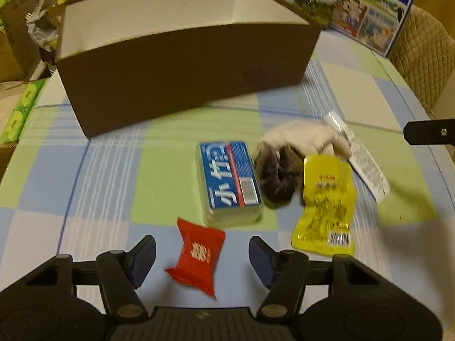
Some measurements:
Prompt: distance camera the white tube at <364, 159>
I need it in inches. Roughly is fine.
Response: 11 in

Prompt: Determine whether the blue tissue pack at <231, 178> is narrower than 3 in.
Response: yes

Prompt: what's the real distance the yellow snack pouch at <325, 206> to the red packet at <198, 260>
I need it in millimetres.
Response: 142 mm

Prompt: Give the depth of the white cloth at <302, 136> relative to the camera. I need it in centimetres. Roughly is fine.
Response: 24 cm

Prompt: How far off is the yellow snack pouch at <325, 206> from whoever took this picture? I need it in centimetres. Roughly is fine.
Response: 23 cm

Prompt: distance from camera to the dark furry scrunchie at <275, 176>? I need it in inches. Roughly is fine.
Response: 9 in

